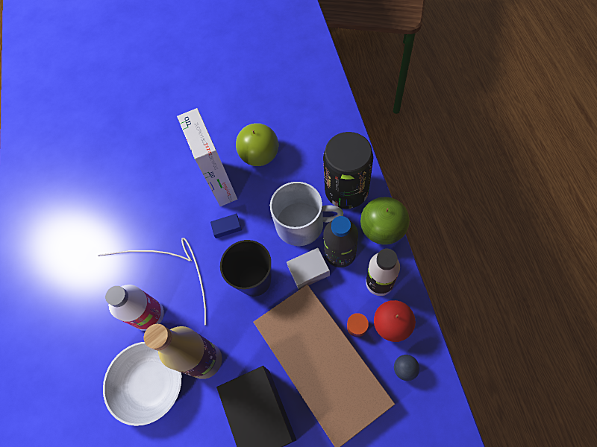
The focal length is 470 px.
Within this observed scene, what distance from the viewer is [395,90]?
6.542ft

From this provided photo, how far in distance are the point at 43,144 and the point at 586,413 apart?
1686 mm

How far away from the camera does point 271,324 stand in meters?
0.778

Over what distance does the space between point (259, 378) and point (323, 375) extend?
107 mm

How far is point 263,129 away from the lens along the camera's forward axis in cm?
87.6

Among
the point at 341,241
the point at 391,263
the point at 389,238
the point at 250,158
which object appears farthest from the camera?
the point at 250,158

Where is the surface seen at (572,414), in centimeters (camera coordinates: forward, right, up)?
(145.4, 85.0, -59.5)

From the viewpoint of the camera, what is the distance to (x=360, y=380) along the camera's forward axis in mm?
733

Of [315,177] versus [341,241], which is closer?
[341,241]

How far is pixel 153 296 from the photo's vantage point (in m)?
0.837

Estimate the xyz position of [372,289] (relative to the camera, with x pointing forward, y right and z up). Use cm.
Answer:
(79.1, 12.4, -11.2)

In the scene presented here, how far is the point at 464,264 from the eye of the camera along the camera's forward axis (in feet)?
5.480

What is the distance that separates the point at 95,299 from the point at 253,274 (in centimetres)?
28.8

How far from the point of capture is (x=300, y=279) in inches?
31.42

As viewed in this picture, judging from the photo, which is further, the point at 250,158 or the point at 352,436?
the point at 250,158

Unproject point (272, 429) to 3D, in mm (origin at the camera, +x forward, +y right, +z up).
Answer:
(667, -38, -294)

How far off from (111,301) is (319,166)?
0.450 meters

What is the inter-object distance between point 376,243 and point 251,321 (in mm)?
256

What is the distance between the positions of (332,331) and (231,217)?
0.280 meters

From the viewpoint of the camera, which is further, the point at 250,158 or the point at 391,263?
the point at 250,158

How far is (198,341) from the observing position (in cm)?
65.9

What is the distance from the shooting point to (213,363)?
29.02 inches

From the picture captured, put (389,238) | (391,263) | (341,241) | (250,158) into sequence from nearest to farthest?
(391,263) → (341,241) → (389,238) → (250,158)
